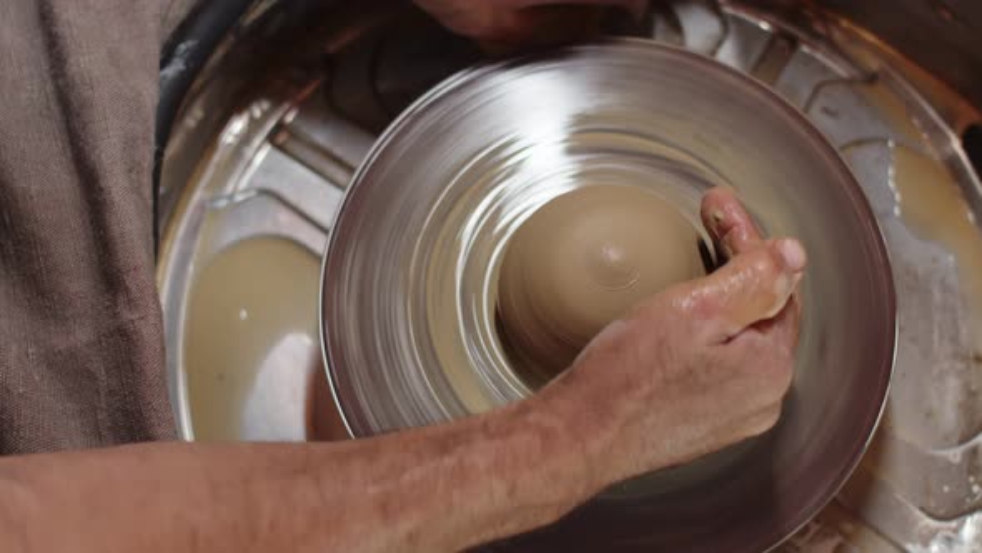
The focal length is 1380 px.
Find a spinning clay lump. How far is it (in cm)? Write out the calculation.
Location: (586, 270)
Edges: (501, 338), (671, 205)
Apparent span = sqrt((671 - 501)^2 + (338 - 205)^2) = 216 px
True span ≈ 11.5 cm
Depth = focal length * true span / apparent span = 1380 * 11.5 / 216 = 73.5 cm
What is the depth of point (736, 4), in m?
0.995
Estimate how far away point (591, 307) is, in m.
0.730
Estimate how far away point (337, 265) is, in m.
0.817
